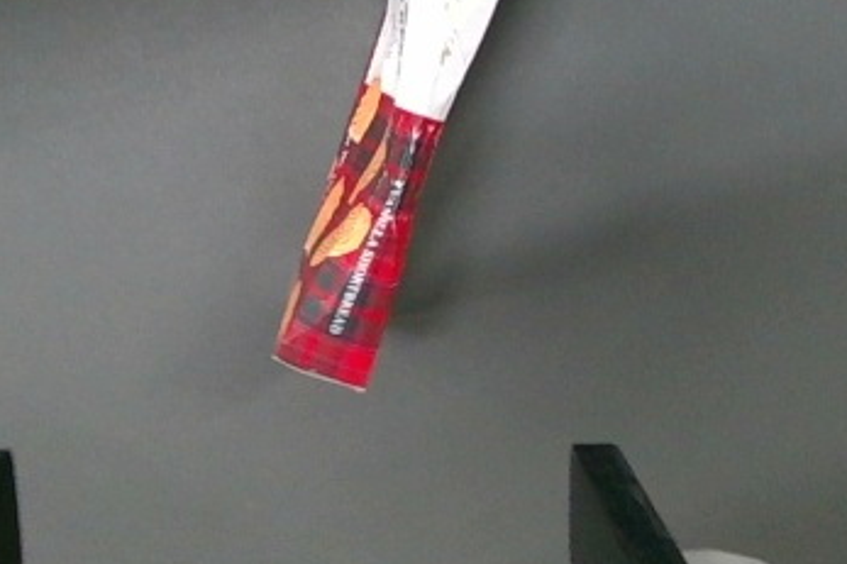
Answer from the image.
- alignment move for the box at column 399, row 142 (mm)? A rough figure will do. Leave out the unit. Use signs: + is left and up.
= (-31, +20)
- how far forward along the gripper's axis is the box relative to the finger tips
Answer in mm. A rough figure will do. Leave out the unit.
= 222
